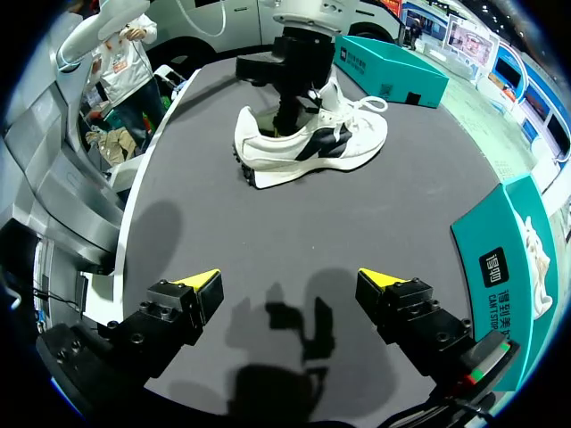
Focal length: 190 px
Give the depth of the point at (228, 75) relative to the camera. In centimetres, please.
59.5 centimetres
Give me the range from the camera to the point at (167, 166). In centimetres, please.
35.7 centimetres
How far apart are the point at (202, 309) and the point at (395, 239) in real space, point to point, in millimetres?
270 millimetres
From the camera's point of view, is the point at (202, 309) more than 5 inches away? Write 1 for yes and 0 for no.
0
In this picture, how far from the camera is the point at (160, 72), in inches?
43.3 inches
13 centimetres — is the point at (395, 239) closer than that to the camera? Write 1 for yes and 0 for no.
0
